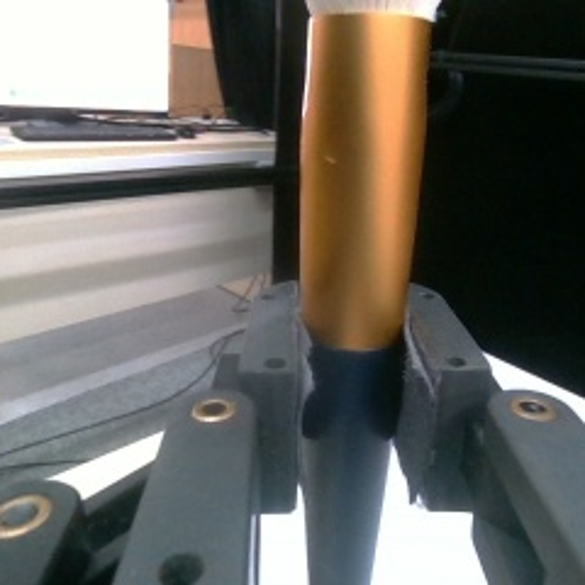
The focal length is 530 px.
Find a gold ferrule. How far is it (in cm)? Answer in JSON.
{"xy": [361, 145], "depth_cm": 8.0}
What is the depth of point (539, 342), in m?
1.168
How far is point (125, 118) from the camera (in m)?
1.702
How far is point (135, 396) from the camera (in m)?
1.600
